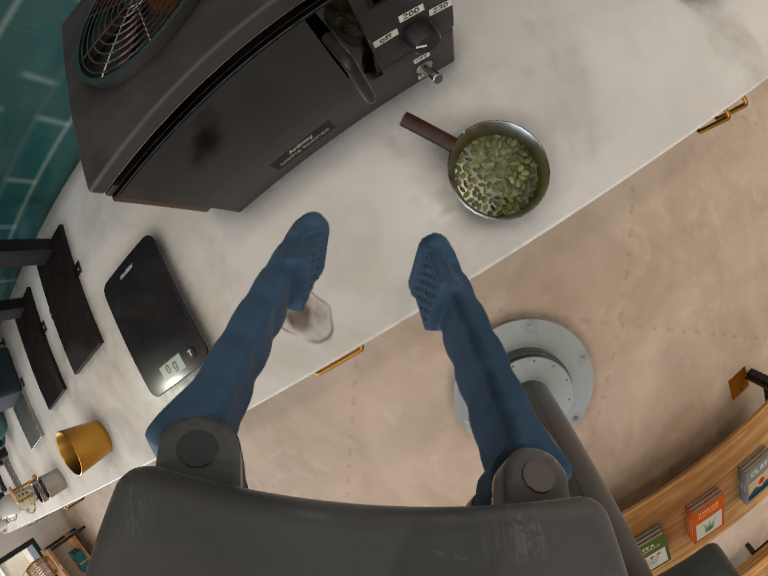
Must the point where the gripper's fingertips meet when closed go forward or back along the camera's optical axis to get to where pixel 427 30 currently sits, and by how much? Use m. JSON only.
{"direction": "forward", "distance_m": 0.089}

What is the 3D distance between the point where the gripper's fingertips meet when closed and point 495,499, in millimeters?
127

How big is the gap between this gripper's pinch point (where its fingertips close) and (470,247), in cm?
24.7

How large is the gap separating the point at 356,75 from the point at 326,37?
3.8 centimetres

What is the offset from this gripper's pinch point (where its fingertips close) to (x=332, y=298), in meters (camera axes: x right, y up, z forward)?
(-0.056, -0.029, 0.261)

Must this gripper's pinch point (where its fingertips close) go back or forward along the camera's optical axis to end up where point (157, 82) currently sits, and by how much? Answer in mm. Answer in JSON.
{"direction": "forward", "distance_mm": 20}

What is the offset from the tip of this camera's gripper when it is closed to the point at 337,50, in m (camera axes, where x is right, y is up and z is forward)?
(-0.026, 0.152, 0.043)

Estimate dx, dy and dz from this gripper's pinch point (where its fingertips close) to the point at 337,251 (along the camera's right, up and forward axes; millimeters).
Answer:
(-49, 27, 254)

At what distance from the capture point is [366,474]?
1440 millimetres

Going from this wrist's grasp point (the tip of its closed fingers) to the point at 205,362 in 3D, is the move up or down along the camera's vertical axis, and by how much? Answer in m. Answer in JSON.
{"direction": "down", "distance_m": 0.036}

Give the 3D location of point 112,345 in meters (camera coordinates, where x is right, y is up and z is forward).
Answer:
(-0.501, -0.106, 0.535)

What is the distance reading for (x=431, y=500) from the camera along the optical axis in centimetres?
139.3

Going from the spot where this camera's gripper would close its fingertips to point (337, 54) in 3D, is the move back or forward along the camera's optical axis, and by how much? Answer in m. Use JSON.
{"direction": "forward", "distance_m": 0.044}

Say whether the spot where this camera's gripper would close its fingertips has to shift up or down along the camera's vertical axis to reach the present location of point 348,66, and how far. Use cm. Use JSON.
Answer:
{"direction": "up", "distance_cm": 14.0}

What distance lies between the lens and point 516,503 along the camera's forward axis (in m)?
0.060

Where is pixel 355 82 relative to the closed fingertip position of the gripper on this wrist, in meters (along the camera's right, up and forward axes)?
(-0.015, 0.139, 0.070)

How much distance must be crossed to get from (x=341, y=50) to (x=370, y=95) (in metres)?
0.057

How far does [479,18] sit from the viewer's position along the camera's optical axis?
365 millimetres

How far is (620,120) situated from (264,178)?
440mm

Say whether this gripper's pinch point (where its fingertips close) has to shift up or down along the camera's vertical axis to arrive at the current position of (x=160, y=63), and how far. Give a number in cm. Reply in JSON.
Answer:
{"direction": "up", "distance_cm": 14.7}
